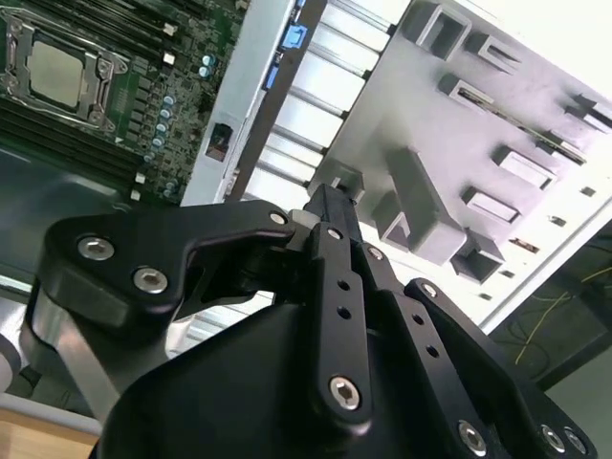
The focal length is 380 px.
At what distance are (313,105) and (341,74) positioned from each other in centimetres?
3.7

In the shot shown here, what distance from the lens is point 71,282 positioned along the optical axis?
0.07 metres

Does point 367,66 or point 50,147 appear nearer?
point 367,66

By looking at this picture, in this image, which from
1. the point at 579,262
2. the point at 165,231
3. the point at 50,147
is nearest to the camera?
the point at 165,231

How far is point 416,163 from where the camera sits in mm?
330

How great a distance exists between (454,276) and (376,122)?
8.41 inches

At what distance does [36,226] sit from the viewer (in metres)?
0.30

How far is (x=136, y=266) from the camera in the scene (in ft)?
0.25

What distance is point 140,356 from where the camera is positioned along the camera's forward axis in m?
0.07

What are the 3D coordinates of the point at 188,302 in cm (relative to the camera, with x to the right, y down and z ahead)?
(-3.0, 2.0, 9.7)

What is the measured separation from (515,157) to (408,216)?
138 millimetres

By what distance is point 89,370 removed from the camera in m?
0.07

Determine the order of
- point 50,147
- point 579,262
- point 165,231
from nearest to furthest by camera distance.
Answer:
point 165,231 < point 50,147 < point 579,262

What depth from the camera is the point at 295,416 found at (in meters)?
0.07

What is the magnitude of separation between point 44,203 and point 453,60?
1.212 ft

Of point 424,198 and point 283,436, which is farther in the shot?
point 424,198

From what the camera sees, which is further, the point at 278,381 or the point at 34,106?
the point at 34,106

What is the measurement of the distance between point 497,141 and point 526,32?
0.09 m

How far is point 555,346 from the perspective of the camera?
165.7 centimetres

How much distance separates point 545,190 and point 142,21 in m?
0.39

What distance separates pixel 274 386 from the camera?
0.07m

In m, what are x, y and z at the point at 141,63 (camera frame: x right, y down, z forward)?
(-0.136, -0.136, 0.313)

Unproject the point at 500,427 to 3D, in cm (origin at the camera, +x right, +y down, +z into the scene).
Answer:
(4.7, 4.8, 8.9)
